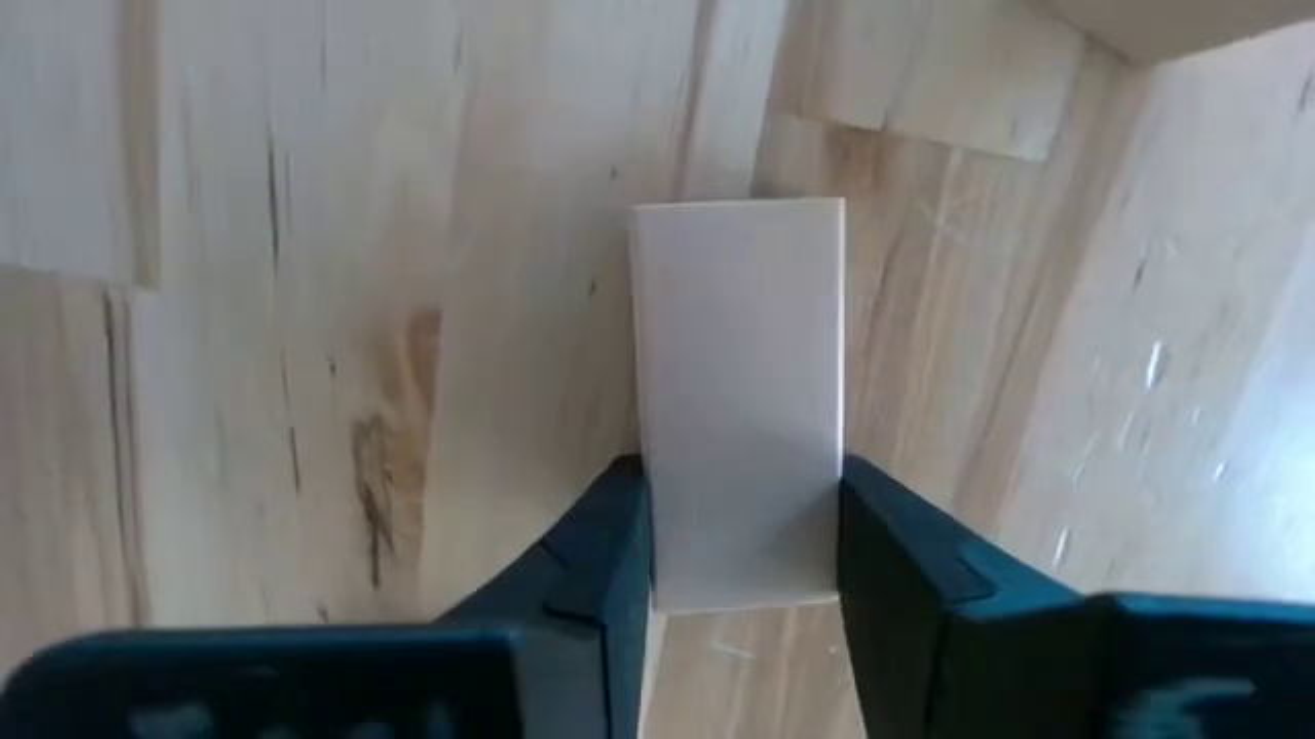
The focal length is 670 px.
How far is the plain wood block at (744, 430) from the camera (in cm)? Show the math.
True size ≈ 5.9 cm
Edge pixels: (736, 204), (751, 606)
Size in pixels = sqrt((751 - 736)^2 + (606 - 204)^2) = 402 px
Distance from the camera = focal length * true size / size in pixels = 670 * 5.9 / 402 = 9.8 cm
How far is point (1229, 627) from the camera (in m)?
0.035
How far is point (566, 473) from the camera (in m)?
0.113
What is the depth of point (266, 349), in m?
0.107
